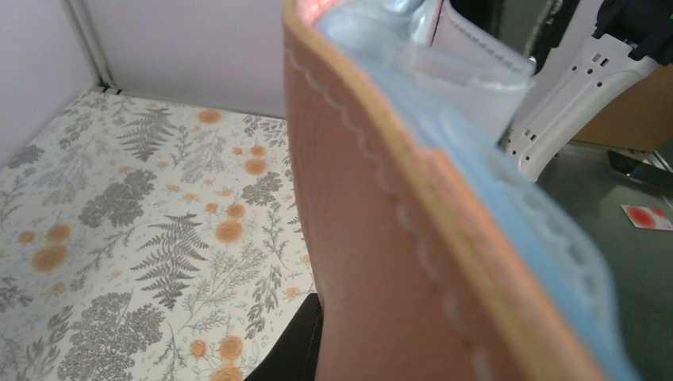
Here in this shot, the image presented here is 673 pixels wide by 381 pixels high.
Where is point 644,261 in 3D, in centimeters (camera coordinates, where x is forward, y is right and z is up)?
(60.4, 54.4, -12.8)

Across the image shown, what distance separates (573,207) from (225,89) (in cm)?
77.2

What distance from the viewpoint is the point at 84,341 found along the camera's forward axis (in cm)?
40.9

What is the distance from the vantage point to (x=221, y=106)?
2.666 ft

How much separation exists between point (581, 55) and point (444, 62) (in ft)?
1.312

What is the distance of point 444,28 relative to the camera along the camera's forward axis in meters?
0.103

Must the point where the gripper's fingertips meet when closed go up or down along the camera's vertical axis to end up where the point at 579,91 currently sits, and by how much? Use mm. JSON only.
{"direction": "up", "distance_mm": 147}

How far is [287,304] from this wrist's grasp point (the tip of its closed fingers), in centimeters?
40.4

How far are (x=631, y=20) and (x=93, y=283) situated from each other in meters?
0.703

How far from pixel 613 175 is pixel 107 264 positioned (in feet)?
3.209

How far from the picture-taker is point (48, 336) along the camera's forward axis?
40.8cm

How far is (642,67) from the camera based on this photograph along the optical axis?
348 mm

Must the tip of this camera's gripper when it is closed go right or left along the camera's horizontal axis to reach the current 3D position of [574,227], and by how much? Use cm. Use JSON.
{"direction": "right", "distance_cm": 44.0}

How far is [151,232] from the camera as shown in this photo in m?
0.516

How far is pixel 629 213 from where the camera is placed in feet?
2.227

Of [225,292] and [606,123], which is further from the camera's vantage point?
[606,123]

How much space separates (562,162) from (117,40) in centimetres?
98.6

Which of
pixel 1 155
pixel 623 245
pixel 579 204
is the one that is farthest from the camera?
pixel 579 204

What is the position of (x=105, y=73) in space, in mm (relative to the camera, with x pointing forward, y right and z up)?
(749, -511, 256)

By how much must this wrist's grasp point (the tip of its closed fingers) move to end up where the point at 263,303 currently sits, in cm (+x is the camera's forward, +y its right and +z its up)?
(37.5, -10.4, -12.2)

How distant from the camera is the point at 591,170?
2.473ft

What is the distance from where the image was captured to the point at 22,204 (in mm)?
517

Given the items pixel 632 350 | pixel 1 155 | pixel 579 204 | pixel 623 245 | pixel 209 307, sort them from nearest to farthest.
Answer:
pixel 209 307
pixel 632 350
pixel 1 155
pixel 623 245
pixel 579 204

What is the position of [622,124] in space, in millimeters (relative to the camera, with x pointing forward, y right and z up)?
(769, 644, 148)

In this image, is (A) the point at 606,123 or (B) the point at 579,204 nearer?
(B) the point at 579,204

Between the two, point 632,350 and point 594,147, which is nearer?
point 632,350

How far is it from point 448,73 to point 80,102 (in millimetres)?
812
